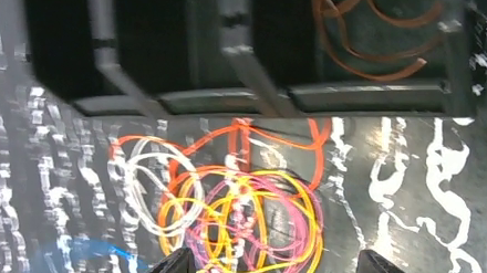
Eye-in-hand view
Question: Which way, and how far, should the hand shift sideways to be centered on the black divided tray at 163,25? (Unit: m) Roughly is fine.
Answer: Relative to the jaws, the side-to-side position of the black divided tray at 163,25 is 0.09 m left.

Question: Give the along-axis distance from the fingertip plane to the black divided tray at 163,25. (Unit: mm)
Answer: Counting only the direction the gripper points, the black divided tray at 163,25 is ahead of the jaw tips by 243 mm.

